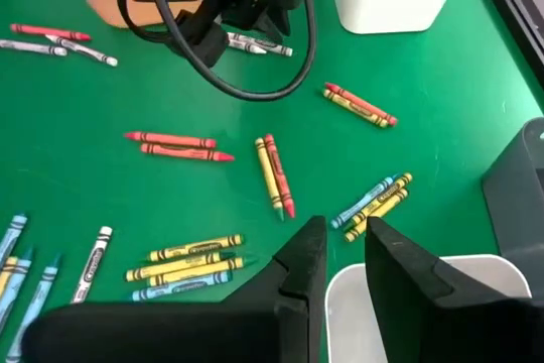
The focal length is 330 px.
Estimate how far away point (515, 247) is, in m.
0.285
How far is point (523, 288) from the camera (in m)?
0.216
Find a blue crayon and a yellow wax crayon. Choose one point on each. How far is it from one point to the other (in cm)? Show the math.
Blue crayon: at (197, 282), depth ≈ 27.4 cm
Yellow wax crayon: at (401, 182), depth ≈ 32.5 cm
Gap across the image ≈ 20.2 cm
Depth gap = 32.5 - 27.4 = 5.1 cm
Distance = √(gap across the image² + depth gap²) = √(20.2² + 5.1²) = 20.8 cm
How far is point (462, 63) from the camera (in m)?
0.407
